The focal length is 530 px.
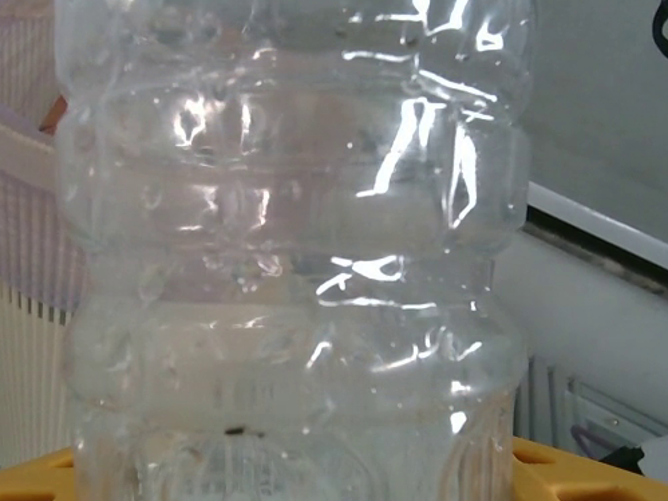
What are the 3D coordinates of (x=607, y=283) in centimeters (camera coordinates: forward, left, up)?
(74.8, -37.3, -4.5)

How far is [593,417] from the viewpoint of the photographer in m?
0.708

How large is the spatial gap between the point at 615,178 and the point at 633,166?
2.4 cm

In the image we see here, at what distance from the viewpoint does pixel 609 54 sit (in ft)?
2.034

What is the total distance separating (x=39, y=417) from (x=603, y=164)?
662 millimetres

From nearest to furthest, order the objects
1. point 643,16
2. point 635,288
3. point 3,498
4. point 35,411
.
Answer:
1. point 3,498
2. point 35,411
3. point 643,16
4. point 635,288

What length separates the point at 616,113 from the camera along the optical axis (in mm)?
644

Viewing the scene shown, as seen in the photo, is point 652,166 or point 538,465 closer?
point 538,465

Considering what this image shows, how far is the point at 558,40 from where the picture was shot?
0.629m

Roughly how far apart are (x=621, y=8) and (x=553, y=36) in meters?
0.069

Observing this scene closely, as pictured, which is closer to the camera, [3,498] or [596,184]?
[3,498]

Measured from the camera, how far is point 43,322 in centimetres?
25.8

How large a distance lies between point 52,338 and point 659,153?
67.4 cm

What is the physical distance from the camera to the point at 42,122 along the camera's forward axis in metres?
0.399

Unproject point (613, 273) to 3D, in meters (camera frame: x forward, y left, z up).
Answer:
(0.740, -0.377, -0.032)

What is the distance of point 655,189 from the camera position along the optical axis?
66.9 centimetres

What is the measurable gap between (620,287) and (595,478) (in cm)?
75.9

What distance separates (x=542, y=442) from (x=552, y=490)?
0.632m

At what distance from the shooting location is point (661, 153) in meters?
0.649

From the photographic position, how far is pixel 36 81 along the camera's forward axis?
1.256ft

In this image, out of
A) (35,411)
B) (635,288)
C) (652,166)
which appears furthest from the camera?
(635,288)

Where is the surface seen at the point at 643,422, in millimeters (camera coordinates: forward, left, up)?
(756, -428, -239)

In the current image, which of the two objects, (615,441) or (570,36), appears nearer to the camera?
(570,36)
